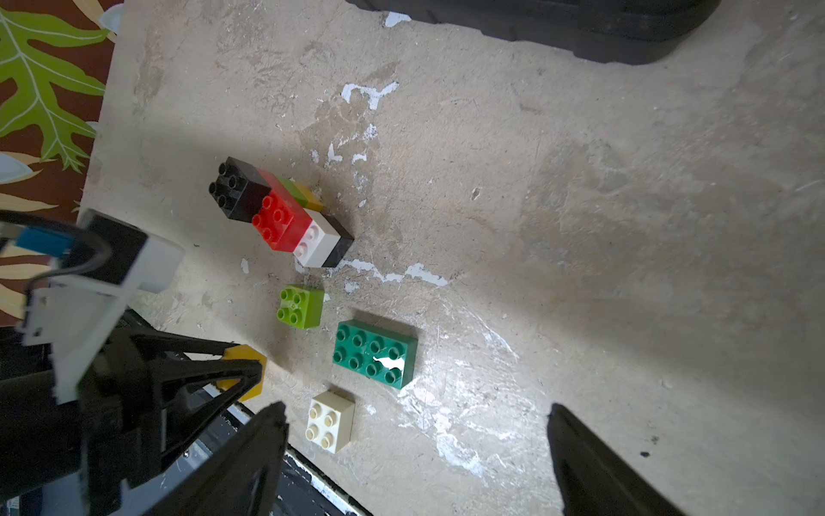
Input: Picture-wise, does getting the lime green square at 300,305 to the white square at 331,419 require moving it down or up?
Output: down
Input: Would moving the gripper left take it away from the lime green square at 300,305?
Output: no
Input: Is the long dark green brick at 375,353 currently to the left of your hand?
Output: yes
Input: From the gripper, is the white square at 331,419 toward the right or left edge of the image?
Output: left
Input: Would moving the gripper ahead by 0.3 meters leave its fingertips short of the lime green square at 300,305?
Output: no
